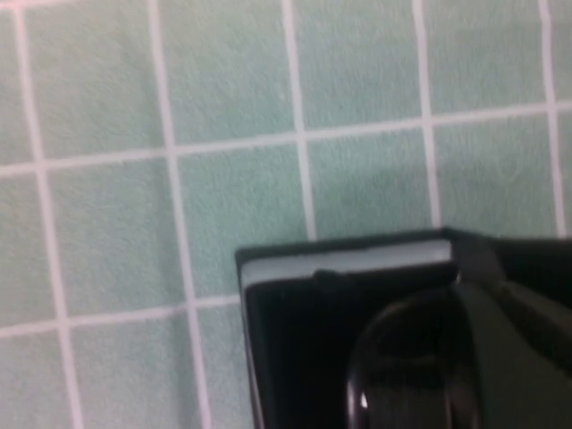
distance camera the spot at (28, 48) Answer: Around 15.7 cm.
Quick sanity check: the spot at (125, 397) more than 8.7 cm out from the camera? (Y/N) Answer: Y
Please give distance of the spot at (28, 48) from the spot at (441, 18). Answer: Approximately 12.4 cm.
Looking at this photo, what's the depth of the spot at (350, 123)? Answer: The camera is 16.7 cm from the spot at (350, 123).
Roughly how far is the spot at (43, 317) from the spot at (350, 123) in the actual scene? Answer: Approximately 11.0 cm.
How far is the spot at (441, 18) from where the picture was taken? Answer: 16.8 cm.
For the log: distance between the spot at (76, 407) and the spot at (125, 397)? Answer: That's roughly 1.5 cm.
